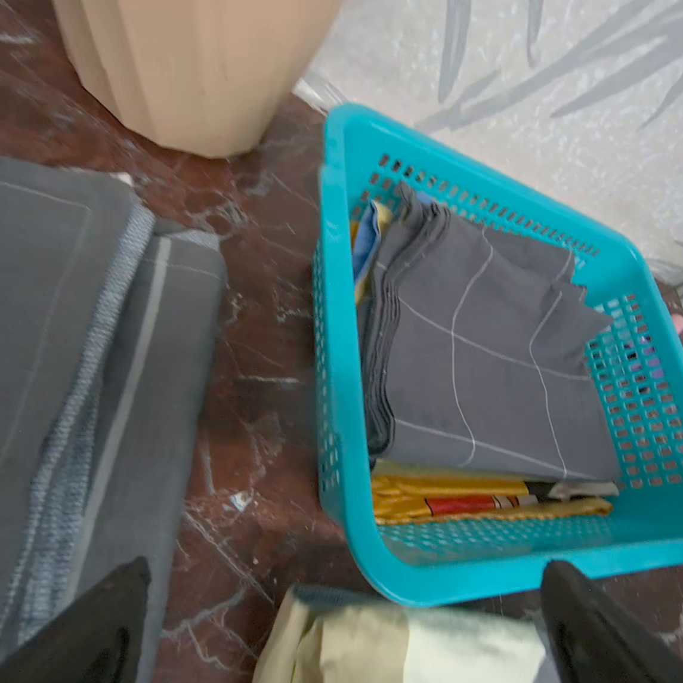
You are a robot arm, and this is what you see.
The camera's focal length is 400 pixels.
Relative to my fingers, the teal basket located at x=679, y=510 is on my right.
From the end effector fingertips to the grey cloth located at x=481, y=396 it is twenty-three centimetres.
Measured along the approach axis, the fingertips are short of the teal basket by eighteen centimetres.
